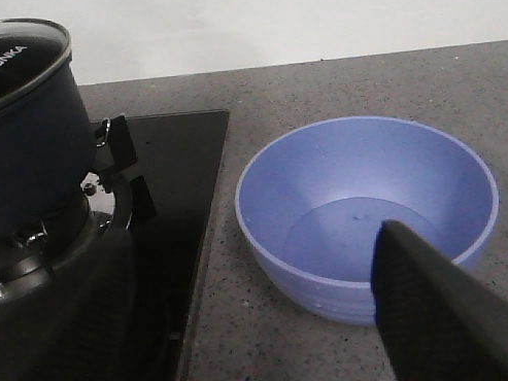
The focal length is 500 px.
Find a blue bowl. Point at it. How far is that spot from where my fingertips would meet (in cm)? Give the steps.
Where the fingertips would meet: pixel (260, 259), depth ≈ 11.7 cm
Blue bowl: pixel (316, 195), depth ≈ 37.3 cm
Ahead = object depth - fingertip depth = 37.3 - 11.7 = 25.6 cm
Right of the fingertips ≈ 4.3 cm
Down from the fingertips ≈ 2.2 cm
Distance = √(ahead² + right² + down²) = √(25.6² + 4.3² + 2.2²) = 26.1 cm
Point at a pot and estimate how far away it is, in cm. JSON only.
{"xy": [9, 139], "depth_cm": 29.1}
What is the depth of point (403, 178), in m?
0.352
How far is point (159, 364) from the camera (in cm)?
29.5
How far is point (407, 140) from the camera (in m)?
0.347
